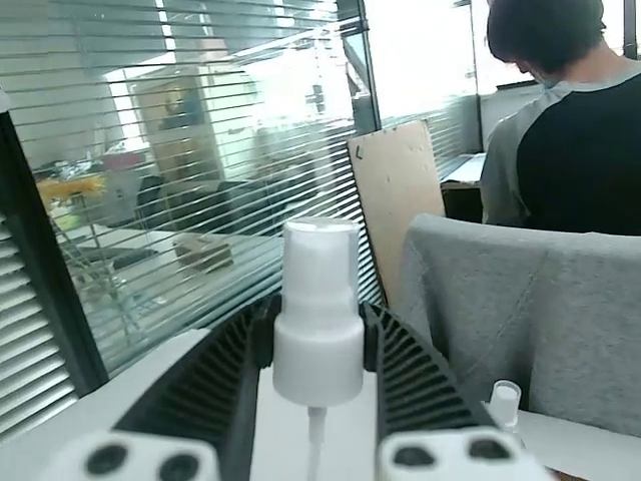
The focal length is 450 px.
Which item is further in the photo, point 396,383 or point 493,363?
point 493,363

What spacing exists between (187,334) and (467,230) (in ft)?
1.964

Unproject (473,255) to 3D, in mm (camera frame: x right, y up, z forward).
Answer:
(174, -17, 543)

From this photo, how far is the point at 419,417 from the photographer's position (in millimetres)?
85

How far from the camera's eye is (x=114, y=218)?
83.4 cm

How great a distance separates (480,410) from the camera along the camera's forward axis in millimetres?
87

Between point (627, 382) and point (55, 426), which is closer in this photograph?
point (627, 382)

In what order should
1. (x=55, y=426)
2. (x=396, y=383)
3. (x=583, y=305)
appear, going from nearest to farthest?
(x=396, y=383)
(x=583, y=305)
(x=55, y=426)

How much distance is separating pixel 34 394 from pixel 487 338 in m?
0.691

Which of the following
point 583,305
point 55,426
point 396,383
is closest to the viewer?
point 396,383

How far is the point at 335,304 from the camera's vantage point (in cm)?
11.9

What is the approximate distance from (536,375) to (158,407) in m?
0.558

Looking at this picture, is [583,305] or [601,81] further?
[601,81]

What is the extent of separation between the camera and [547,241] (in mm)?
487

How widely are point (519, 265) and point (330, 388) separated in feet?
1.469

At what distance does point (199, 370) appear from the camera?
9.8 cm

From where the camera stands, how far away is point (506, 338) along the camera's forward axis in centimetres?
55.8

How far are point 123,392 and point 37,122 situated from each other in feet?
1.483

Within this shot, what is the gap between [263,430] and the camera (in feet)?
1.966

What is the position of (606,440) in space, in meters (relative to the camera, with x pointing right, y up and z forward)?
(0.309, -0.222, 0.502)

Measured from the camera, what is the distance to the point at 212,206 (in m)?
1.000

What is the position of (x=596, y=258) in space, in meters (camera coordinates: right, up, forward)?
(0.273, -0.017, 0.462)

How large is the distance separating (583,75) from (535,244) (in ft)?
1.400
